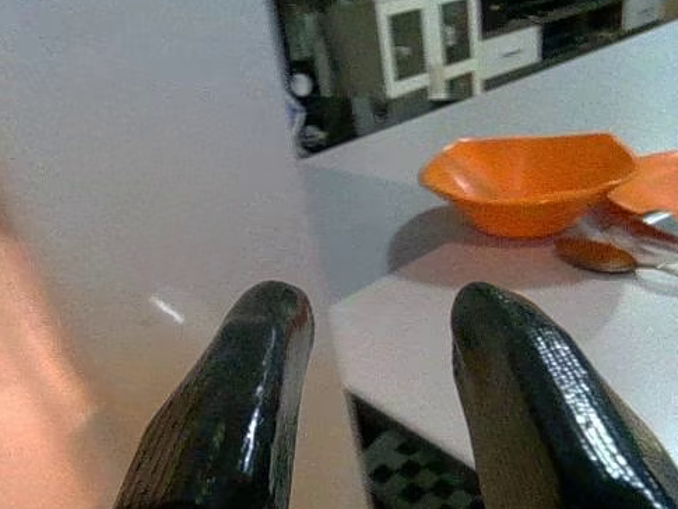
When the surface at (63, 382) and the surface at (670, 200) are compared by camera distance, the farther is the surface at (670, 200).
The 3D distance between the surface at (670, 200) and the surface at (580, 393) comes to 0.496 m.
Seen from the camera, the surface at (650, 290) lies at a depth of 0.397 m.
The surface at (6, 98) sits 0.150 m from the camera.
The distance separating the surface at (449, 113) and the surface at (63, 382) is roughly 0.788 m.
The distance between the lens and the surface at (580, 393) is 0.065 m.
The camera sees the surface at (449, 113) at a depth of 0.880 m.
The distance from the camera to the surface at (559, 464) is 0.060 m.
